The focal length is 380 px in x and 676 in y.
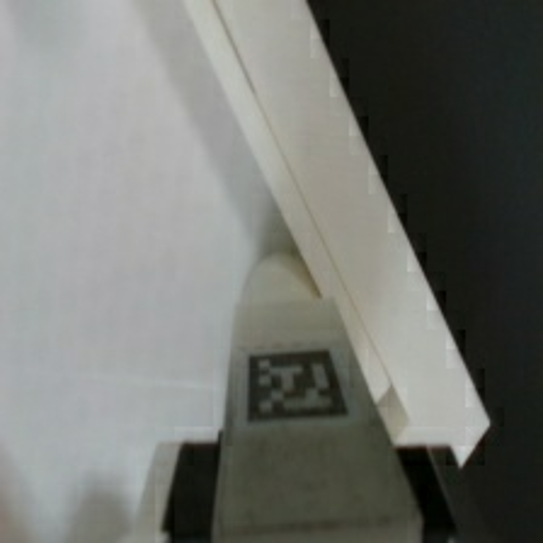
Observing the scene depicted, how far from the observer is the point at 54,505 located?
151 millimetres

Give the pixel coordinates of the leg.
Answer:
[347,204]

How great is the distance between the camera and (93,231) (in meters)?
0.138

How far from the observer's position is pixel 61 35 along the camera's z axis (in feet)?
0.423

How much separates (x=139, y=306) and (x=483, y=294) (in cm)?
12.8

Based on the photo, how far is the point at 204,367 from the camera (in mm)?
145

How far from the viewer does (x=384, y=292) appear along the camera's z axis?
11.9 cm

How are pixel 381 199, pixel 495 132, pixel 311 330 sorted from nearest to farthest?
pixel 311 330 < pixel 381 199 < pixel 495 132

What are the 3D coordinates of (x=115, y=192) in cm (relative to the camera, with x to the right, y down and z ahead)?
(-5.7, -1.5, 13.6)

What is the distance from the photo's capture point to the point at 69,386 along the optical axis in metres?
0.145

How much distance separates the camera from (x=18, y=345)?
0.469 ft

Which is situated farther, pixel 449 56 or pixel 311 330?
pixel 449 56

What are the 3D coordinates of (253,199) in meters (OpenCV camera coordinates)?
(-0.008, -0.014, 0.137)

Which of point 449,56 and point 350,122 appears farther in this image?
point 449,56

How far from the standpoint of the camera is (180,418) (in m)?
0.147

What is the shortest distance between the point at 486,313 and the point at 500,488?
43 millimetres

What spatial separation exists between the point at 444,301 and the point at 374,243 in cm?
4.5

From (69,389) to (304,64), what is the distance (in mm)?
110
